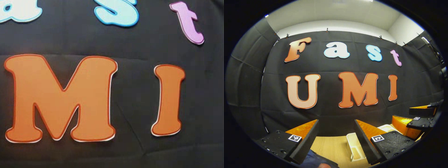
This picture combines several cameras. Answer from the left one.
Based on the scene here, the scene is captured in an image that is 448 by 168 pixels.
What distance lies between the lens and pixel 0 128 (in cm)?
45.4

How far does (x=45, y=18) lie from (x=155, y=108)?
49.7 centimetres

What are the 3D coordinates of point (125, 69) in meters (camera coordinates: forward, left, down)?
(0.614, -0.045, -0.056)

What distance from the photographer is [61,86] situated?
1.714ft

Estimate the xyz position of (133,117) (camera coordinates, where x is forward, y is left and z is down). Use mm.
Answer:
(606, -74, 120)

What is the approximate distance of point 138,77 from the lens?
63.0 cm

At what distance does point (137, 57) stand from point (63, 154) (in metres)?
0.44

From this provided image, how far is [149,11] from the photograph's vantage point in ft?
2.32

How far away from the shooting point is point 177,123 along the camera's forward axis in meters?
0.68

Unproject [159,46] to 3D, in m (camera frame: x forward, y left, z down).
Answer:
(0.691, -0.190, -0.169)

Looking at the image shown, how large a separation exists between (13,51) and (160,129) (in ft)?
1.86

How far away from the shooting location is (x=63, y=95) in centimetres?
51.8

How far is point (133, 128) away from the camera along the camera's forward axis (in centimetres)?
60.3

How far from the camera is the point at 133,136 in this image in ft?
1.97

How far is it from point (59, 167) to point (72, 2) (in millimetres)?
630

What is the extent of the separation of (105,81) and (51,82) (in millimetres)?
162

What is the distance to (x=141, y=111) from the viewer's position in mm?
620

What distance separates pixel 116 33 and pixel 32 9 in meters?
0.29

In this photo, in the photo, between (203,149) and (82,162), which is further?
(203,149)

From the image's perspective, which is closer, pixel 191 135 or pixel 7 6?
pixel 7 6

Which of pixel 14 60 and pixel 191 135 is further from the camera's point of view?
pixel 191 135
